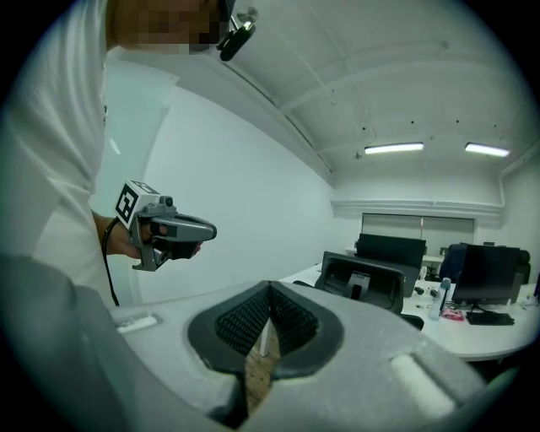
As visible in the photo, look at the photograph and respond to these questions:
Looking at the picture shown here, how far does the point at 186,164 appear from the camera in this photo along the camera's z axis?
1127 millimetres

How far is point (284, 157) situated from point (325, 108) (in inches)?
57.55

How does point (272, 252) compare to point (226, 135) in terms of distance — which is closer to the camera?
point (226, 135)

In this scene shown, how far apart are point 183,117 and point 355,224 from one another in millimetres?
4883

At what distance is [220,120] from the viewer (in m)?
1.31

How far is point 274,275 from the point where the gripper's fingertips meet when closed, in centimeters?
226.6

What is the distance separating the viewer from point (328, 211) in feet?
12.11

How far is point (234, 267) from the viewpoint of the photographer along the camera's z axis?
1.59 metres

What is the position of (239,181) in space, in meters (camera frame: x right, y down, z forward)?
(-0.402, -0.458, 1.582)

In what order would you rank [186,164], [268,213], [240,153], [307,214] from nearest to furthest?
1. [186,164]
2. [240,153]
3. [268,213]
4. [307,214]

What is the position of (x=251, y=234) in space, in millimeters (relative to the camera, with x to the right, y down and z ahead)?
(-261, 250, 1770)

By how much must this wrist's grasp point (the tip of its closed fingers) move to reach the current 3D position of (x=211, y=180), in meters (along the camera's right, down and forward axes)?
(-0.658, -0.463, 1.223)

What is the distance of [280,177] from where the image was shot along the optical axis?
212.5cm

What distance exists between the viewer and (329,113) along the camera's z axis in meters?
2.14

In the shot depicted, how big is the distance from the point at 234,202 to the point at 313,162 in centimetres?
288.2

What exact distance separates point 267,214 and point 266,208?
92 mm

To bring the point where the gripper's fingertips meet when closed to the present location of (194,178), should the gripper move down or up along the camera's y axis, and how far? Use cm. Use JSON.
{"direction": "up", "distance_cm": 46.4}

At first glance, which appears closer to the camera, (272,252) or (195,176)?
(195,176)

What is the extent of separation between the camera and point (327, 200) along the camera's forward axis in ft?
11.91

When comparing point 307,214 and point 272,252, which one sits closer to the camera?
point 272,252

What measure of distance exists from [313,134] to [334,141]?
0.62 meters

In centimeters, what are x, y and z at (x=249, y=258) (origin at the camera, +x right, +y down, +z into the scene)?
(-30.0, 59.1, 175.5)

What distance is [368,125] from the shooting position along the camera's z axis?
208.6 cm

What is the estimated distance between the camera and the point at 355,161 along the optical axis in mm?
3573

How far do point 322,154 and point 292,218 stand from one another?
2688 mm

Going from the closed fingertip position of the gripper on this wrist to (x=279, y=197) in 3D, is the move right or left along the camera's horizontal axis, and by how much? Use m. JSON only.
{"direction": "right", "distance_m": 0.166}

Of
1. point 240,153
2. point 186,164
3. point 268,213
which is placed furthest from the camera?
point 268,213
